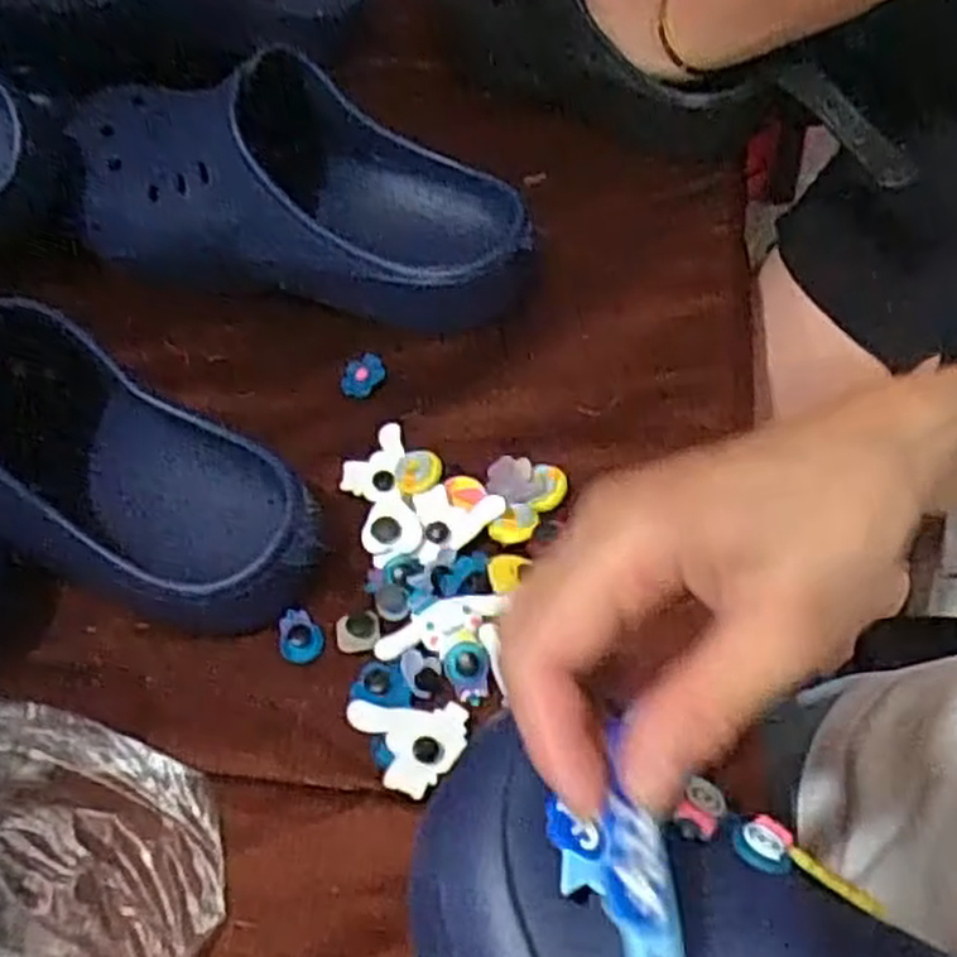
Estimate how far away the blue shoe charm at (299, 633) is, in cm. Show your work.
Edges: (301, 609), (301, 665)
Actual span: about 2.5 cm
Span in pixels = 665 - 609 = 56 px
Focal length: about 980 px
Distance from the camera = focal length * actual span / span in pixels = 980 * 2.5 / 56 = 43.8 cm
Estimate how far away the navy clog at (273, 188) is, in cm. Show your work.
Edges: (68, 132), (534, 229)
Actual span: about 26.8 cm
Span in pixels = sqrt((534 - 68)^2 + (229 - 132)^2) = 476 px
Distance from the camera = focal length * actual span / span in pixels = 980 * 26.8 / 476 = 55.2 cm
